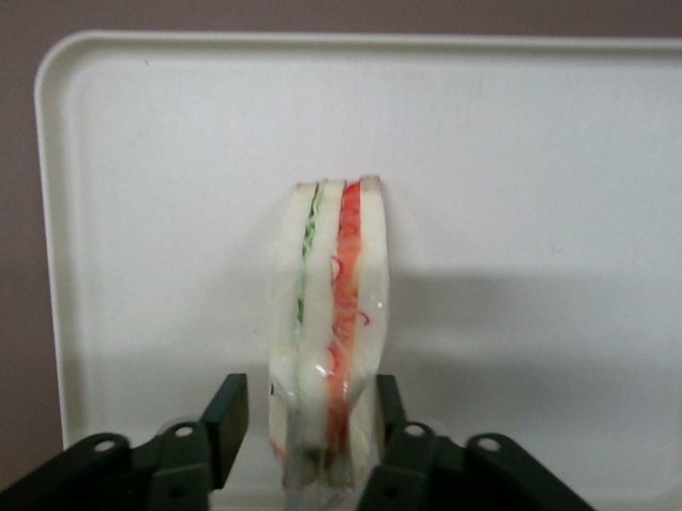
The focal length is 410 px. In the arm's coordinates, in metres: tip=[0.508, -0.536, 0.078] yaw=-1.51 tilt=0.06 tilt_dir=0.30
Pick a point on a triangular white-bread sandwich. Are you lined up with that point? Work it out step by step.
Triangular white-bread sandwich: at (330, 314)
Spot straight below the gripper: (313, 393)
Error right in the picture ≈ 0.008 m
Error up in the picture ≈ 0.033 m
Picture right, in the arm's axes = (cos(yaw), sin(yaw)) = (cos(-1.51), sin(-1.51)) = (0.061, -0.998)
Picture up, in the arm's axes = (-sin(yaw), cos(yaw)) = (0.998, 0.061)
Move = error right * picture right + error up * picture up = 0.008 * (0.061, -0.998) + 0.033 * (0.998, 0.061) = (0.033, -0.006) m
Goal = tip + move = (0.508, -0.536) + (0.033, -0.006) = (0.541, -0.542) m
Distance to move = sqrt(0.033^2 + (-0.006)^2) = 0.034 m
Lined up (within 0.02 m)? 0.034 >= 0.02, so no
